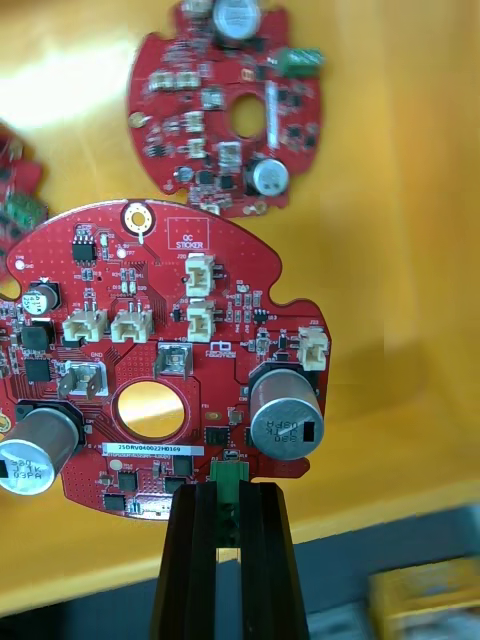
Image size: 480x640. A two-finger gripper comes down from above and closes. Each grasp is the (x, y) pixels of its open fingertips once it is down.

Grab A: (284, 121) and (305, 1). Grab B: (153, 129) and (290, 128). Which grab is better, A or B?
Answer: A

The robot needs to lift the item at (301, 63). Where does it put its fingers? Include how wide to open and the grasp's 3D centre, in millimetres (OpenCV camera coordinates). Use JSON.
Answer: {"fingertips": [[288, 102], [304, 25]], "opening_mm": 31, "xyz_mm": [29, -110, 174]}

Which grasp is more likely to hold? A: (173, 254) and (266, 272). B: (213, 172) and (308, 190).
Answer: B

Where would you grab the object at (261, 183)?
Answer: [[258, 215], [269, 136]]

